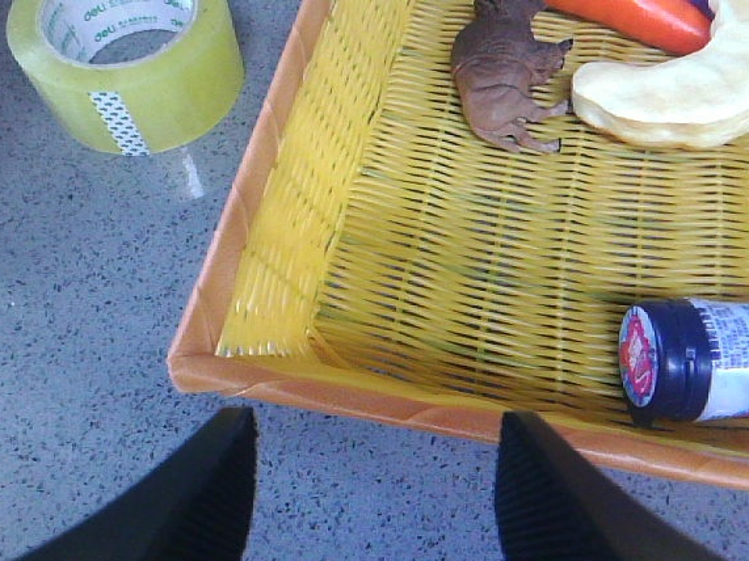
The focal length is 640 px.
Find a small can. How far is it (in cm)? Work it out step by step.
Location: (701, 359)
Opposite edges: (708, 300), (715, 418)
Size in the image = sqrt((715 - 708)**2 + (418 - 300)**2) = 118 px
Physical size ~ 3.8 cm
Depth = focal length * physical size / size in the image = 640 * 3.8 / 118 = 20.6 cm
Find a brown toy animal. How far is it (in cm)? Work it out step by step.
Location: (500, 59)
Opposite edges: (454, 76), (550, 76)
Size in the image = 550 - 454 = 96 px
Physical size ~ 4.4 cm
Depth = focal length * physical size / size in the image = 640 * 4.4 / 96 = 29.3 cm
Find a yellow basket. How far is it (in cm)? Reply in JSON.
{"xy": [409, 274], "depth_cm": 26.9}
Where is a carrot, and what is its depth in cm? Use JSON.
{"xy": [674, 26], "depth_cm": 29.9}
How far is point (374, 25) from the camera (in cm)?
29.8
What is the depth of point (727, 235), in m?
0.27
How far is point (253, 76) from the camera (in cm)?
32.9
